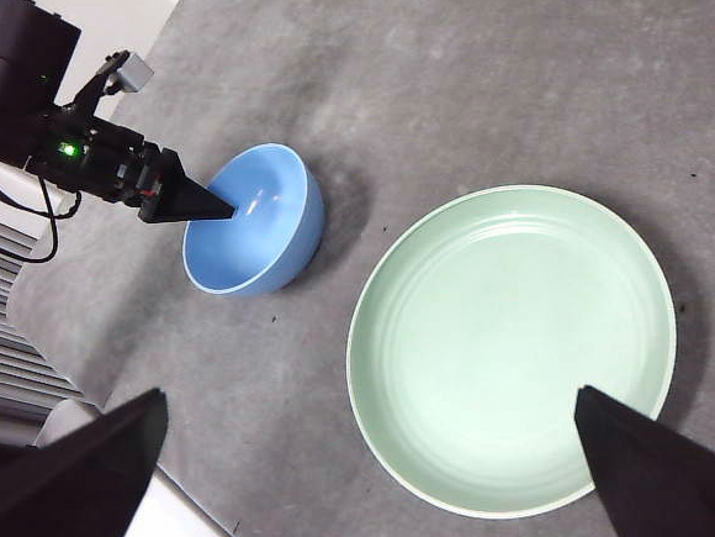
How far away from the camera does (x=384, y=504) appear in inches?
13.83

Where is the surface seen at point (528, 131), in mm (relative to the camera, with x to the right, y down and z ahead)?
(122, -98, 397)

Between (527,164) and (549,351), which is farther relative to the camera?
(527,164)

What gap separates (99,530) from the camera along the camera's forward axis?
0.324ft

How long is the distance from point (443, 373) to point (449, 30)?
302mm

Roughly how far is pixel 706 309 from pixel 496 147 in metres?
0.180

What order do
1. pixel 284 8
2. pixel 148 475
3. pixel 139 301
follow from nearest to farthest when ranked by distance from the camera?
1. pixel 148 475
2. pixel 139 301
3. pixel 284 8

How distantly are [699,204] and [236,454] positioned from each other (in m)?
0.360

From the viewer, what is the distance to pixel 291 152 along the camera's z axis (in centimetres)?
44.9

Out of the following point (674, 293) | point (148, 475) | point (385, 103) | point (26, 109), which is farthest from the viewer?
point (385, 103)

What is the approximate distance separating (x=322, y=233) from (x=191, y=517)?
0.245 meters

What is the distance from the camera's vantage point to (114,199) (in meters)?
0.442

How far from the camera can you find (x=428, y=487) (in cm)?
32.1

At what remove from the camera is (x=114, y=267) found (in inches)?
25.13

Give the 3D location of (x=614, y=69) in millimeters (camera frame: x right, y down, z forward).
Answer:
(175, -135, 377)

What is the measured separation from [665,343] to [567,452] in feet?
0.255

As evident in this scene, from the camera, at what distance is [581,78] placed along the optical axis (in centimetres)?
38.9

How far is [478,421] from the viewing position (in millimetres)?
332

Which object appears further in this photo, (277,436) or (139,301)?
(139,301)

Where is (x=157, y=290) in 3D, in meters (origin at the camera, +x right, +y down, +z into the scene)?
(-0.205, 0.023, 0.576)

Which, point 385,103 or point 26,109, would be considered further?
point 385,103

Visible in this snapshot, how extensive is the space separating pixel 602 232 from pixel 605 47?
15.4 cm

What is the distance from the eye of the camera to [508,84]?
16.65 inches
